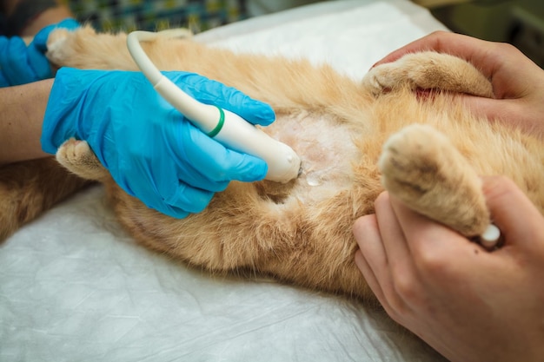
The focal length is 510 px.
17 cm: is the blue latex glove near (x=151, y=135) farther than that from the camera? Yes
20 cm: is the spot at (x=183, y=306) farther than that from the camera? Yes
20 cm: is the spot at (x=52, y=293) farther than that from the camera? Yes
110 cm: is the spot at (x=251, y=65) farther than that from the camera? No
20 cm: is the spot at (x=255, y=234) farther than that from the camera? Yes
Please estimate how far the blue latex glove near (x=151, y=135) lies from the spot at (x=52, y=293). Approx. 16.2 cm
